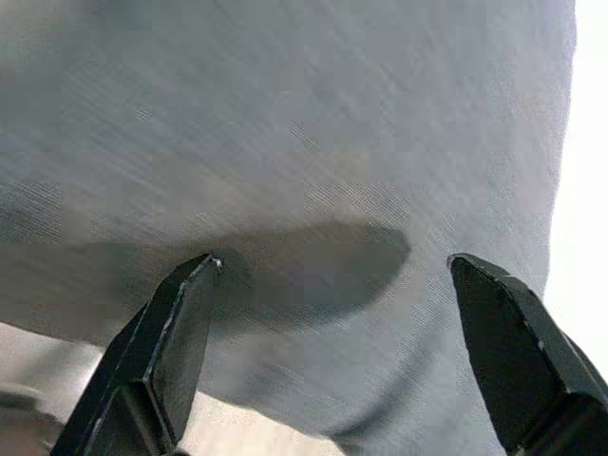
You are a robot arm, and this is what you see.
deeper object, point <587, 380> vs point <9, 228> = Point <9, 228>.
point <449, 165> distance from point <518, 239> = 5.9cm.
far object point <518, 239> vs point <302, 253> = Point <518, 239>.
d(point <579, 360>, point <302, 253>) = 6.8cm.
viewer distance to point <190, 48> = 9.5cm.
point <587, 380> to point <9, 228> straight line = 12.0cm.
